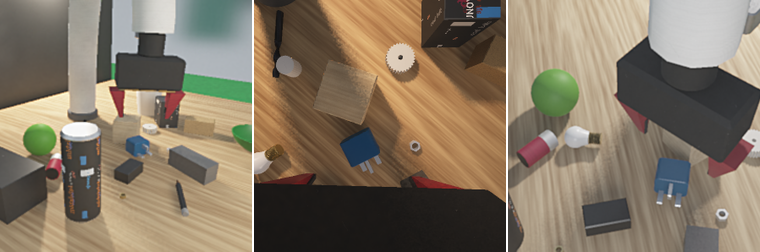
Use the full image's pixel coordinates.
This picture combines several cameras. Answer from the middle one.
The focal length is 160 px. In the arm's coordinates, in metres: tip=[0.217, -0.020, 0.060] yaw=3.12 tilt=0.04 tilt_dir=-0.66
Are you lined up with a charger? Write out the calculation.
Charger: pixel (361, 149)
Where the gripper would land: (365, 158)
Error right in the picture ≈ -0.004 m
Error up in the picture ≈ 0.011 m
Picture right, in the arm's axes = (cos(yaw), sin(yaw)) = (cos(3.12), sin(3.12)) = (-1.000, 0.022)
Picture up, in the arm's axes = (-sin(yaw), cos(yaw)) = (-0.022, -1.000)
Move = error right × picture right + error up × picture up = -0.004 × (-1.000, 0.022) + 0.011 × (-0.022, -1.000) = (0.004, -0.011) m
New position = tip + move = (0.217, -0.020) + (0.004, -0.011) = (0.221, -0.031) m
Length of the move = √(0.004² + (-0.011)²) = 0.012 m
Lined up (within 0.02 m)? 0.012 < 0.02, so yes
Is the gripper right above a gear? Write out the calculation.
Gear: pixel (402, 54)
Where the gripper would land: (365, 158)
Error right in the picture ≈ 0.045 m
Error up in the picture ≈ 0.132 m
Picture right, in the arm's axes = (cos(yaw), sin(yaw)) = (cos(3.12), sin(3.12)) = (-1.000, 0.022)
Picture up, in the arm's axes = (-sin(yaw), cos(yaw)) = (-0.022, -1.000)
Move = error right × picture right + error up × picture up = 0.045 × (-1.000, 0.022) + 0.132 × (-0.022, -1.000) = (-0.048, -0.131) m
New position = tip + move = (0.217, -0.020) + (-0.048, -0.131) = (0.169, -0.151) m
Length of the move = √((-0.048)² + (-0.131)²) = 0.140 m
Lined up (within 0.02 m)? 0.140 ≥ 0.02, so no
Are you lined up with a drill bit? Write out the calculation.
Drill bit: pixel (278, 40)
Where the gripper would land: (365, 158)
Error right in the picture ≈ -0.125 m
Error up in the picture ≈ 0.152 m
Picture right, in the arm's axes = (cos(yaw), sin(yaw)) = (cos(3.12), sin(3.12)) = (-1.000, 0.022)
Picture up, in the arm's axes = (-sin(yaw), cos(yaw)) = (-0.022, -1.000)
Move = error right × picture right + error up × picture up = -0.125 × (-1.000, 0.022) + 0.152 × (-0.022, -1.000) = (0.122, -0.155) m
New position = tip + move = (0.217, -0.020) + (0.122, -0.155) = (0.339, -0.175) m
Length of the move = √(0.122² + (-0.155)²) = 0.197 m
Lined up (within 0.02 m)? 0.197 ≥ 0.02, so no
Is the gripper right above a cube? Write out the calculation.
Cube: pixel (345, 91)
Where the gripper would land: (365, 158)
Error right in the picture ≈ -0.022 m
Error up in the picture ≈ 0.079 m
Picture right, in the arm's axes = (cos(yaw), sin(yaw)) = (cos(3.12), sin(3.12)) = (-1.000, 0.022)
Picture up, in the arm's axes = (-sin(yaw), cos(yaw)) = (-0.022, -1.000)
Move = error right × picture right + error up × picture up = -0.022 × (-1.000, 0.022) + 0.079 × (-0.022, -1.000) = (0.020, -0.079) m
New position = tip + move = (0.217, -0.020) + (0.020, -0.079) = (0.237, -0.099) m
Length of the move = √(0.020² + (-0.079)²) = 0.081 m
Lined up (within 0.02 m)? 0.081 ≥ 0.02, so no
